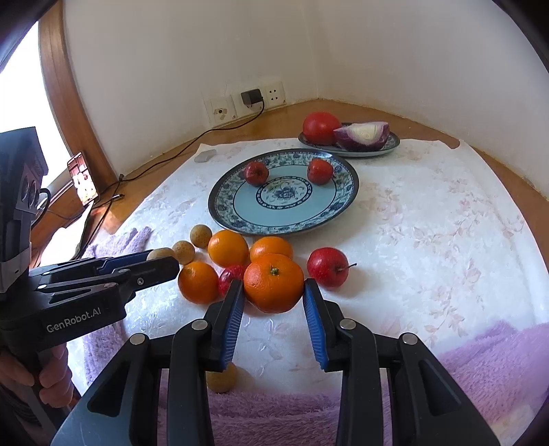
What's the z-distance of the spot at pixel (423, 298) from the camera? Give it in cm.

12.7 cm

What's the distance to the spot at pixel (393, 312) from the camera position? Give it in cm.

12.8 cm

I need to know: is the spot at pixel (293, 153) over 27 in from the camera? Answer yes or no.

No

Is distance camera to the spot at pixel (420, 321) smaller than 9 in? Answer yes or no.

Yes

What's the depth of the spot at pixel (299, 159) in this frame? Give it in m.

0.289 m

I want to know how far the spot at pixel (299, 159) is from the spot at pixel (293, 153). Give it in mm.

15 mm

